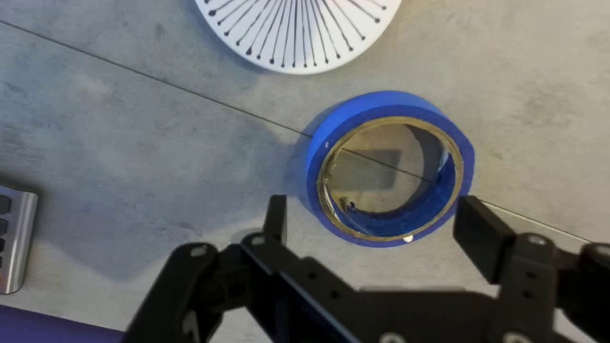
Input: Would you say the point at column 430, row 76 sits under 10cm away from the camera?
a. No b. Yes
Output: a. No
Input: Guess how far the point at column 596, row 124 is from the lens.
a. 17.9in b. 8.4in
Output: b. 8.4in
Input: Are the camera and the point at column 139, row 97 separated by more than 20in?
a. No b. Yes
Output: a. No
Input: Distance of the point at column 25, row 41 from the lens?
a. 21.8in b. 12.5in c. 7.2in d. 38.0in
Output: c. 7.2in
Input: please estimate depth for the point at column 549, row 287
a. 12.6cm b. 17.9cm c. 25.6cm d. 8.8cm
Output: d. 8.8cm
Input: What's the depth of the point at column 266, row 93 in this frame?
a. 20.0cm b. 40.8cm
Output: a. 20.0cm
